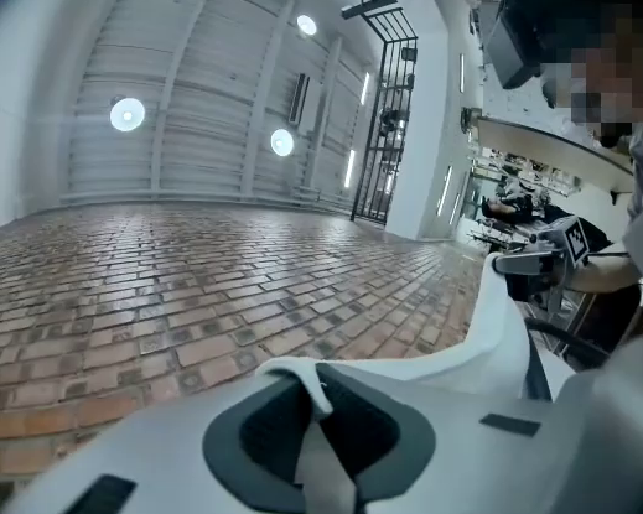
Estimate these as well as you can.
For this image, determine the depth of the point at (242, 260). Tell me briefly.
Depth: 78 cm.
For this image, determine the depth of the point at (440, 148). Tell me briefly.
Depth: 272 cm.
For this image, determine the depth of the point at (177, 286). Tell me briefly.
Depth: 48 cm.
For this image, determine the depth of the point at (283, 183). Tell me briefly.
Depth: 458 cm.
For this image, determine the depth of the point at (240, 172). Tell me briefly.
Depth: 380 cm.
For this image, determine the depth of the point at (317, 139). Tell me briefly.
Depth: 471 cm.
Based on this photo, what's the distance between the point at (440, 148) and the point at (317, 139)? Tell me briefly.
roughly 321 cm
